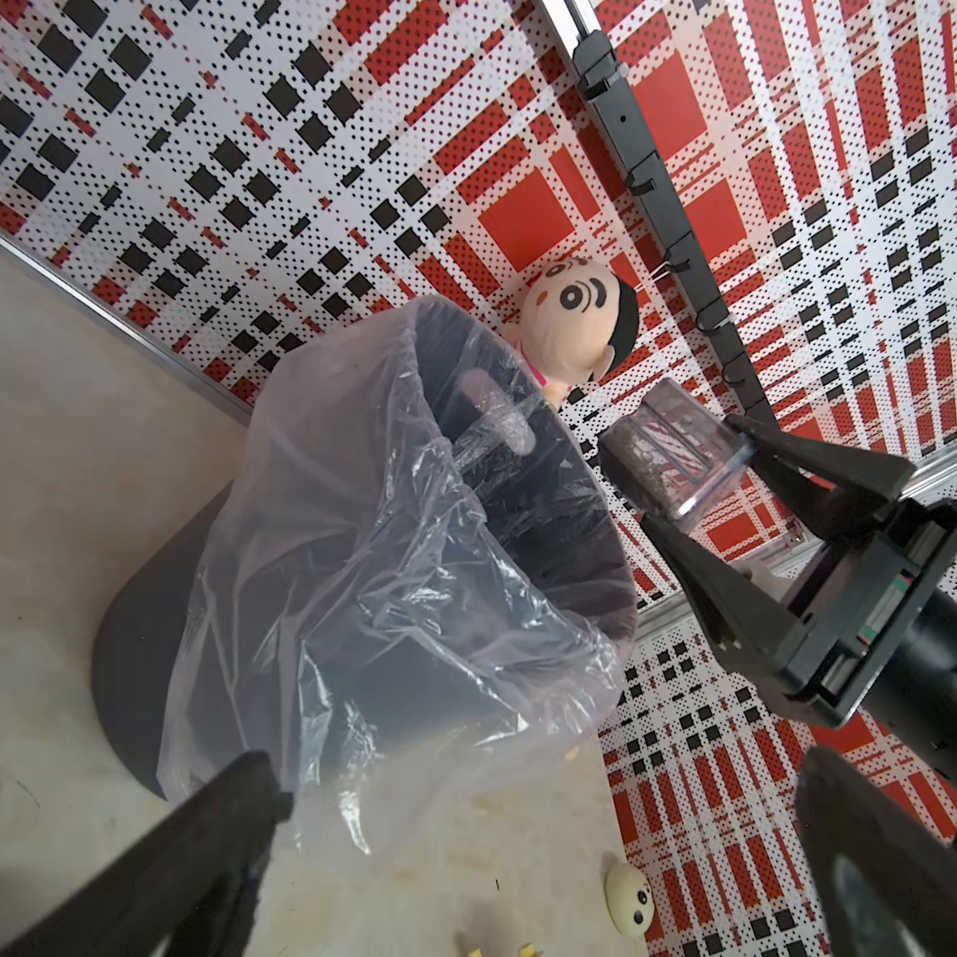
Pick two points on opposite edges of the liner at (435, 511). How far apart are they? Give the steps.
Physical size ≈ 28.2 cm
Edge pixels: (356, 843), (481, 324)
Apparent size = √((481 − 356)² + (843 − 324)²) = 534 px
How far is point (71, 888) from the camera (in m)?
0.277
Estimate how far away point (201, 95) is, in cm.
42.1
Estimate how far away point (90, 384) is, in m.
0.428
